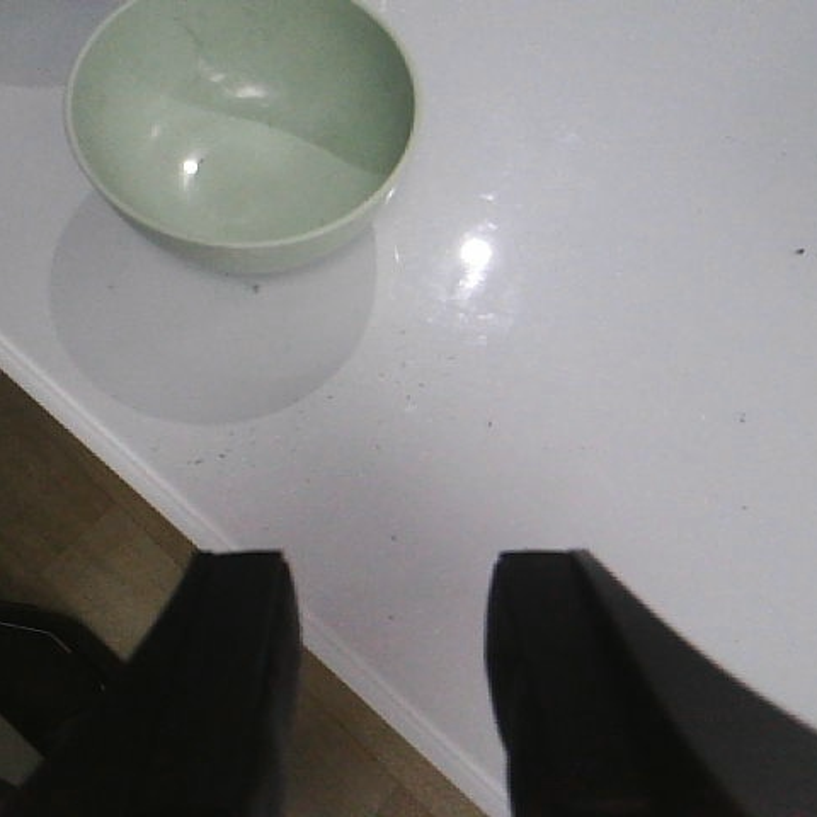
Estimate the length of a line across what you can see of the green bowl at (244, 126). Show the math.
Actual size: about 12.6 cm
Opposite edges: (68, 136), (409, 136)
Size in the image = 409 - 68 = 341 px
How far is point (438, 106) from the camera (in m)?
0.404
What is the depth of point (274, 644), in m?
0.096
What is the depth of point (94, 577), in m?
1.040
